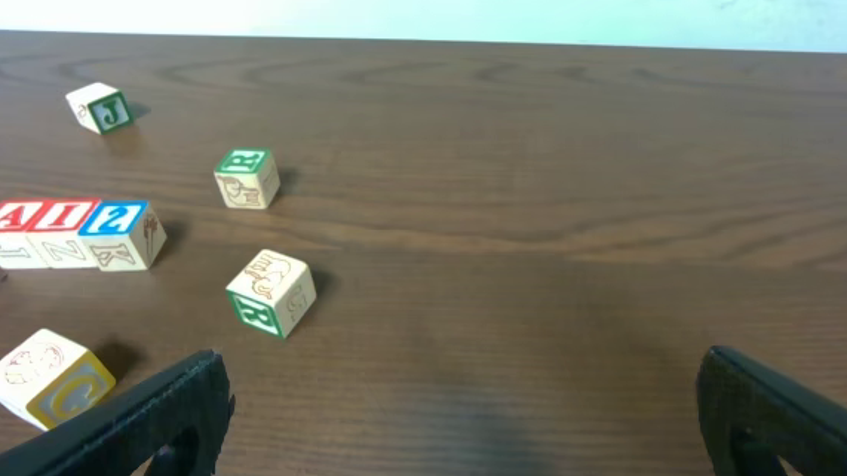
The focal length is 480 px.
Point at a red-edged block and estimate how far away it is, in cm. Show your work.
Location: (12, 217)
Opposite edges: (17, 200), (17, 267)
Apparent span = 267 - 200 = 67 px
Physical span ~ 4.0 cm
Distance = focal length * physical span / apparent span = 480 * 4.0 / 67 = 28.7 cm
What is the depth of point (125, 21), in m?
0.604
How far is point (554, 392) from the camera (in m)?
0.231
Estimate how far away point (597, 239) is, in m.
0.312
